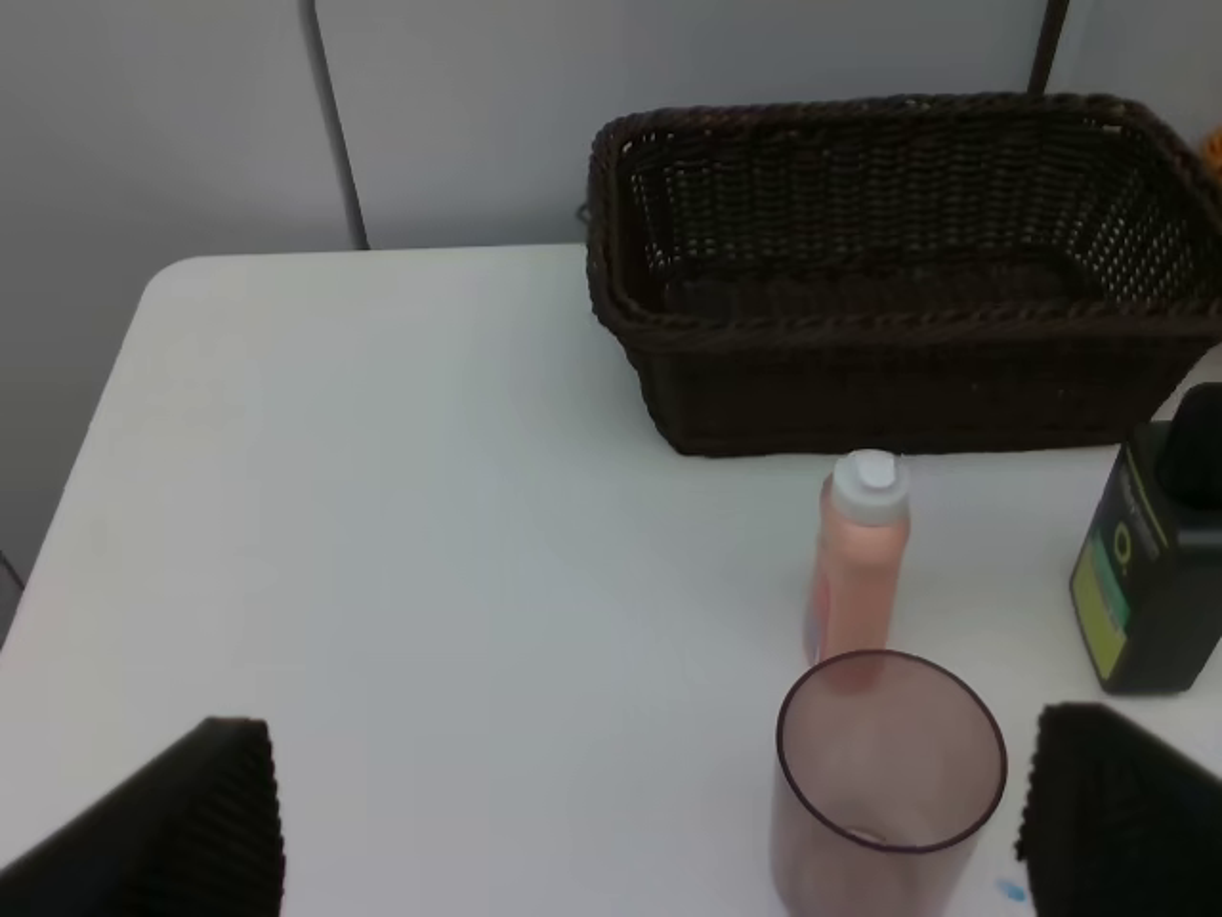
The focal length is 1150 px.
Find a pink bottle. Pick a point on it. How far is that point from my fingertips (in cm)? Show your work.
Where the fingertips would meet: pixel (654, 747), depth: about 12.4 cm
Pink bottle: pixel (863, 505), depth: about 41.6 cm
Ahead = object depth - fingertip depth = 41.6 - 12.4 = 29.2 cm
Right of the fingertips: about 8.3 cm
Down from the fingertips: about -1.6 cm
Distance = sqrt(ahead^2 + right^2 + down^2) = sqrt(29.2^2 + 8.3^2 + (-1.6)^2) = 30.4 cm
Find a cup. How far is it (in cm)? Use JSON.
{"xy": [888, 746], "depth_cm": 41.2}
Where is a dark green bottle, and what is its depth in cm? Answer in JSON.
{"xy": [1148, 574], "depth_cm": 42.7}
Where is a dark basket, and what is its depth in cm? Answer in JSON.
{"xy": [919, 272], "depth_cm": 67.2}
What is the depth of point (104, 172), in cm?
71.2
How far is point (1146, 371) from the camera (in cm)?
51.0
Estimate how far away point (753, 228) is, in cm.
66.7
